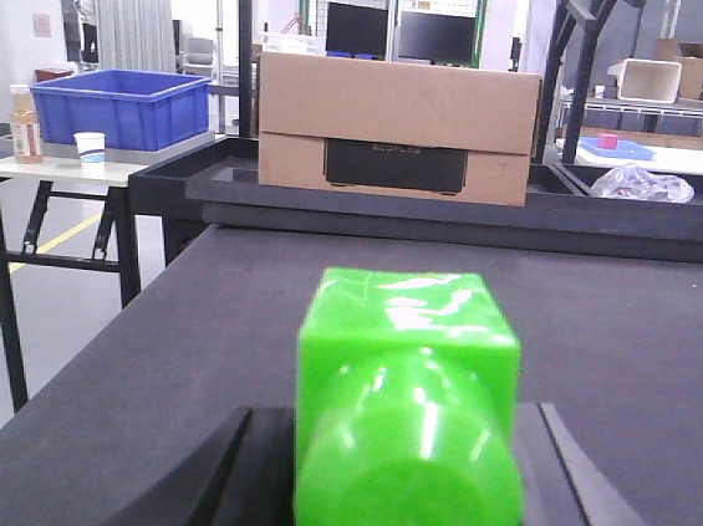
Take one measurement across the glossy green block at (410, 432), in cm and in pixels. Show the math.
Actual size ≈ 3.1 cm
Edges: (295, 432), (512, 432)
Apparent size = 512 − 295 = 217 px
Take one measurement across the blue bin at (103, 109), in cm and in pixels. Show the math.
Actual size ≈ 44.8 cm
Edges: (34, 107), (208, 112)
Apparent size = √((208 − 34)² + (112 − 107)²) = 174 px
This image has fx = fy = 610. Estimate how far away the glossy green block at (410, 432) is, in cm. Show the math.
Depth = focal length × actual size ÷ apparent size = 610 × 3.1 ÷ 217 = 8.7 cm
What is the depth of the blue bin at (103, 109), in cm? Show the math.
Depth = focal length × actual size ÷ apparent size = 610 × 44.8 ÷ 174 = 157.1 cm
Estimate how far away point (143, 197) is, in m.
1.37
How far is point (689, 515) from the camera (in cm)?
47.0
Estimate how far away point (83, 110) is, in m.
1.49
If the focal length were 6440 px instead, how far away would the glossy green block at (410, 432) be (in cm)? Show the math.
Depth = focal length × actual size ÷ apparent size = 6440 × 3.1 ÷ 217 = 92.0 cm
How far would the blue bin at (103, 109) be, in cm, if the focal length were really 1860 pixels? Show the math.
Depth = focal length × actual size ÷ apparent size = 1860 × 44.8 ÷ 174 = 478.9 cm
